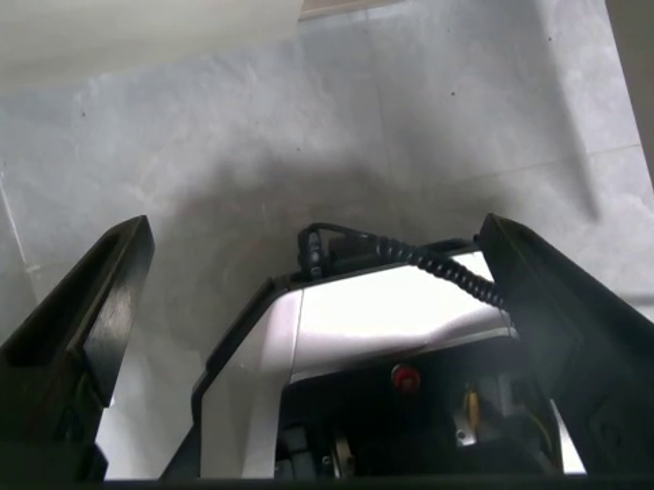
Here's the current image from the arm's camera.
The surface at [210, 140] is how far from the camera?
0.64 m

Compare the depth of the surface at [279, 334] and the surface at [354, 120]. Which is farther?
The surface at [354, 120]

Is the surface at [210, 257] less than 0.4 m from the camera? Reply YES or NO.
NO

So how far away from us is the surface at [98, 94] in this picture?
0.60 m

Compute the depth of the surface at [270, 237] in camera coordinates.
0.68 m

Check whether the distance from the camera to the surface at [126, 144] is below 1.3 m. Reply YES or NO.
YES

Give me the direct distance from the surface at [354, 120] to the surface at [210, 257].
0.30 m

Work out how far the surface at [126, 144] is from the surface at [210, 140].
0.12 m

